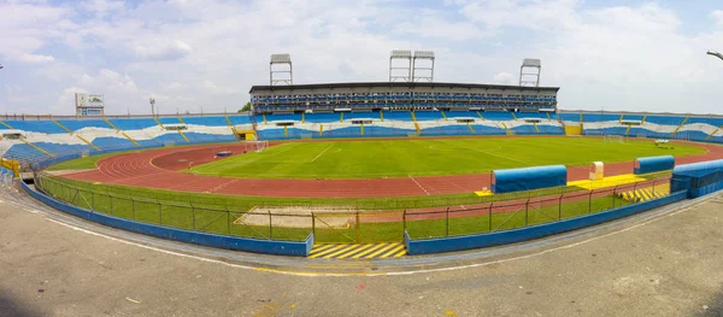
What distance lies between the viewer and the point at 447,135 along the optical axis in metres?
77.1

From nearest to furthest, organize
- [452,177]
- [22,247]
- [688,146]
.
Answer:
[22,247] → [452,177] → [688,146]

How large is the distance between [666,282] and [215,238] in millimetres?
15840

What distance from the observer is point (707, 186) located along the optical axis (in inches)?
847

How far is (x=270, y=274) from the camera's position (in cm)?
1187

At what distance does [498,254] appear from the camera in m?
13.2

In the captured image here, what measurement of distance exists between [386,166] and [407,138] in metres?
39.8

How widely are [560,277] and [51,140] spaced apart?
68452mm

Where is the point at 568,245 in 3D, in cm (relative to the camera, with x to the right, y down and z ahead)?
(824, 346, 1395)

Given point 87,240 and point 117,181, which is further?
point 117,181

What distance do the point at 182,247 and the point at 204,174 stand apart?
20.5 m

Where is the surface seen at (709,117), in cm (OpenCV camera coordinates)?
(7099, -837, 7144)

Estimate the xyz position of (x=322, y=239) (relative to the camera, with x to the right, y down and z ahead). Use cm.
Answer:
(-168, 346, 1498)

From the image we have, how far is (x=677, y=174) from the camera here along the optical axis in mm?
21188

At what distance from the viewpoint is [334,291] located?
10656 millimetres

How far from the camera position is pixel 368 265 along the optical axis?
1240 cm

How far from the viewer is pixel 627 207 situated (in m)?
17.5

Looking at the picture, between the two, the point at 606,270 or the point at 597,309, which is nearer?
the point at 597,309

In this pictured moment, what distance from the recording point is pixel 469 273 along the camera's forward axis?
38.4 ft

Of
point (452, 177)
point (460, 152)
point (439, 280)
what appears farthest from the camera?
point (460, 152)

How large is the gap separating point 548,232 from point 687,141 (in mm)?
72889

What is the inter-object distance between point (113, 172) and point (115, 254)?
1072 inches

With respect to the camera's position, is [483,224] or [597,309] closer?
[597,309]
